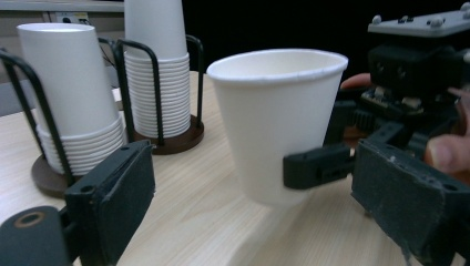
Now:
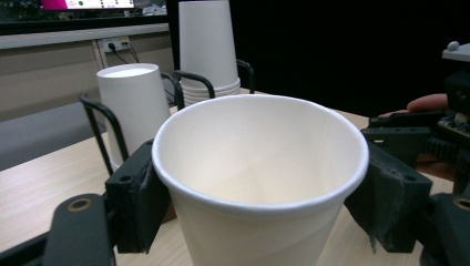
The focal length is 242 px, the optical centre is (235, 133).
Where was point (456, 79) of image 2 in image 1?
moved
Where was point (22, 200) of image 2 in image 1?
hidden
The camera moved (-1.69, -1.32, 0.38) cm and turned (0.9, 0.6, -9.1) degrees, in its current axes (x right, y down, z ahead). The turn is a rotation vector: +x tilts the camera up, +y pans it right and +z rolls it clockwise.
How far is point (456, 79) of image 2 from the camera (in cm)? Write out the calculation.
Match in image 1: it moved, so can't triangulate
Estimated depth ≈ 16.9 cm
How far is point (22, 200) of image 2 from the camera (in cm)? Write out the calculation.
Match in image 1: hidden, so can't triangulate
Estimated depth ≈ 27.7 cm
